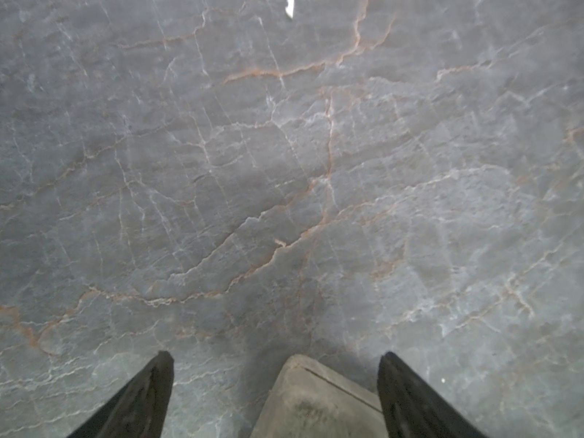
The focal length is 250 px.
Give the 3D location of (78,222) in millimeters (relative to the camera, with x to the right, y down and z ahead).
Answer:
(-115, 2, 125)

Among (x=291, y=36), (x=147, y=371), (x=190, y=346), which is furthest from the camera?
(x=291, y=36)

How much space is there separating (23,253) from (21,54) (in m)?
0.107

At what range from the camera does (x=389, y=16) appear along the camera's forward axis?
15.0 centimetres

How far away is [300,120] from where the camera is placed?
13.9cm

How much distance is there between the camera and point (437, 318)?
133 mm

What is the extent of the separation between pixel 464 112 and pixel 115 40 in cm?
20.5

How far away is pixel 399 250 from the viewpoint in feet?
0.445

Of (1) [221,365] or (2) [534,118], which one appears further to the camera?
(2) [534,118]

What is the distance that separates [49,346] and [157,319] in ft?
0.184

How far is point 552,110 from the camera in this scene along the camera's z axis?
0.151 m

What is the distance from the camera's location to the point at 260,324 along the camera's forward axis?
12.6 centimetres

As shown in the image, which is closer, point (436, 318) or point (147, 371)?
point (147, 371)

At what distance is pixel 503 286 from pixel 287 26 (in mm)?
181

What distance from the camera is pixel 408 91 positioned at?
5.74 inches

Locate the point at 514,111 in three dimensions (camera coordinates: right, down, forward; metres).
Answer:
(0.127, -0.058, 0.149)

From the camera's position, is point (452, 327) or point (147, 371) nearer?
point (147, 371)

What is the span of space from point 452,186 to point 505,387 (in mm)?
101

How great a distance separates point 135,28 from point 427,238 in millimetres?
201

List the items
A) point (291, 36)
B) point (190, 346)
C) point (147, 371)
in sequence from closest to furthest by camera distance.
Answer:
1. point (147, 371)
2. point (190, 346)
3. point (291, 36)

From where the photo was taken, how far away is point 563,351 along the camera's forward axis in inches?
5.36

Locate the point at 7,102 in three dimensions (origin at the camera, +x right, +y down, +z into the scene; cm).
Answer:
(-16.1, -6.2, 12.9)

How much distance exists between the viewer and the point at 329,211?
0.135 metres
